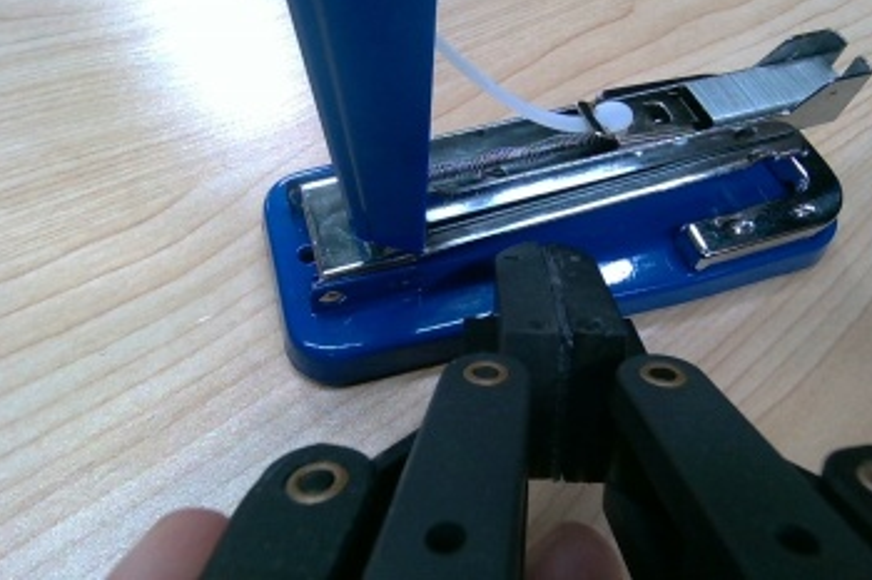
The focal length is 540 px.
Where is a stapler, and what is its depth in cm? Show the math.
Pixel: (693, 195)
Opposite edges: (292, 176), (836, 224)
Span in pixels = √((836 - 292)² + (224 - 176)²) = 546 px
True span ≈ 12.4 cm
Distance from the camera = focal length · true span / span in pixels = 540 · 12.4 / 546 = 12.3 cm
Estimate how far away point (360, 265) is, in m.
0.100
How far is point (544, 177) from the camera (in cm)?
10.8
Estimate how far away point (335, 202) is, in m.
0.107
